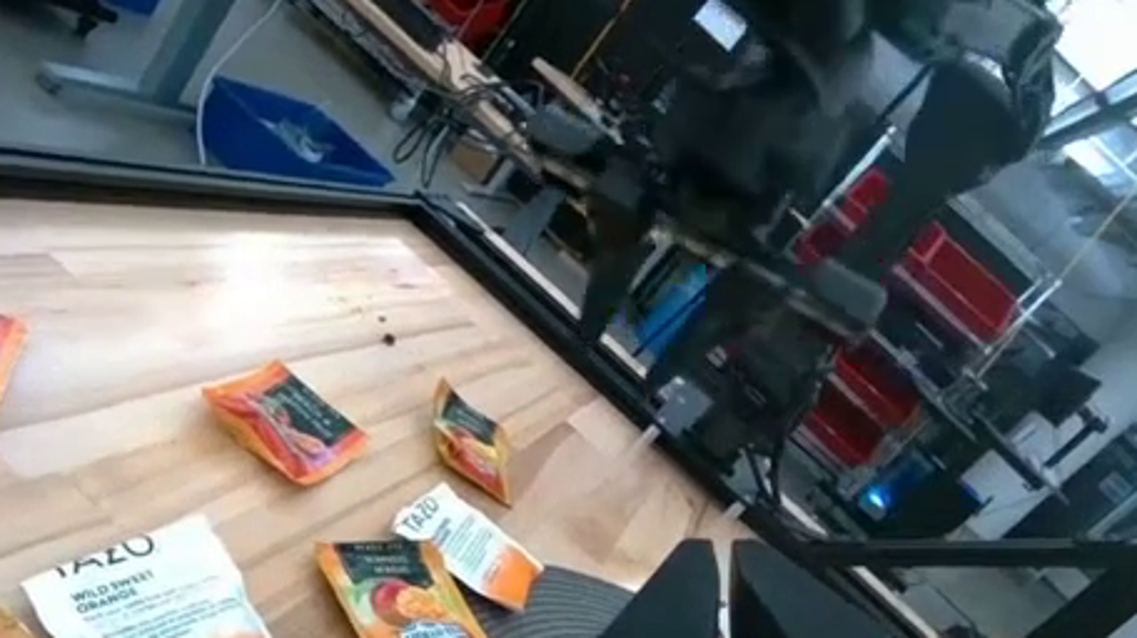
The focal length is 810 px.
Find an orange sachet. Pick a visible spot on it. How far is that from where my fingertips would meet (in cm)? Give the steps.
Where the fingertips would meet: pixel (727, 582), depth ≈ 11.0 cm
Orange sachet: pixel (287, 424), depth ≈ 39.9 cm
Forward = object depth − fingertip depth = 39.9 − 11.0 = 28.9 cm
Right of the fingertips ≈ -19.1 cm
Down from the fingertips ≈ -2.7 cm
Distance = √(forward² + right² + down²) = √(28.9² + (-19.1)² + (-2.7)²) = 34.7 cm
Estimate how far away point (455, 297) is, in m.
0.694
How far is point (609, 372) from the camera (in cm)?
79.4
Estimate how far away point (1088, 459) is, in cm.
442.4
